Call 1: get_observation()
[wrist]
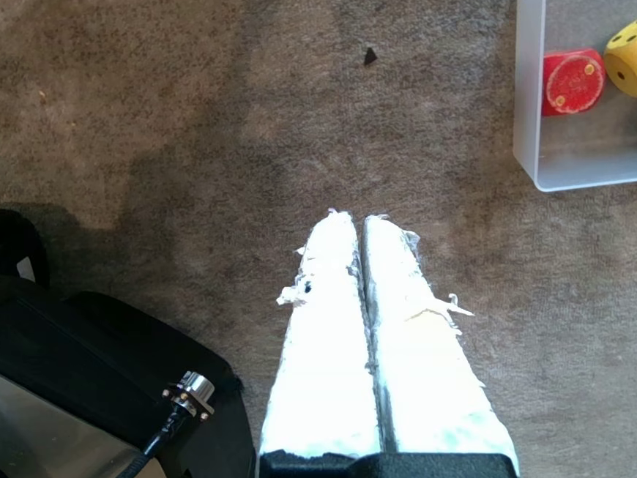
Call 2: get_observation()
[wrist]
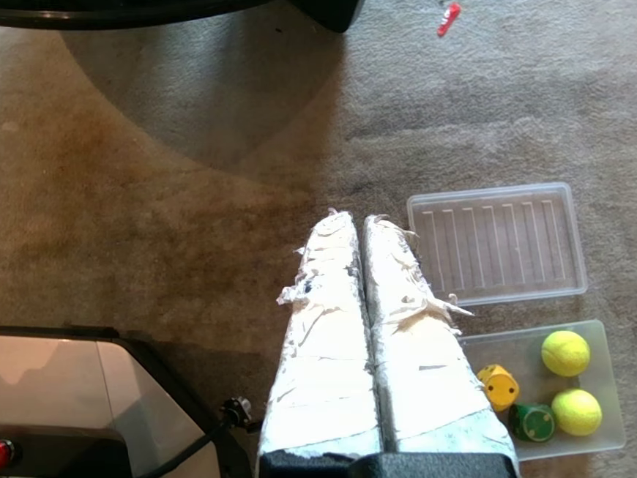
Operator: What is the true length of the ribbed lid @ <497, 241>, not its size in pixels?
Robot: It measures roughly 25.8 cm.
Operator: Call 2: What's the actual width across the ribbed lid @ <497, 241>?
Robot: Looks like 18.1 cm.
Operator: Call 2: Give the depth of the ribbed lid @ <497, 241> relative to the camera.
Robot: It's about 74.5 cm away.
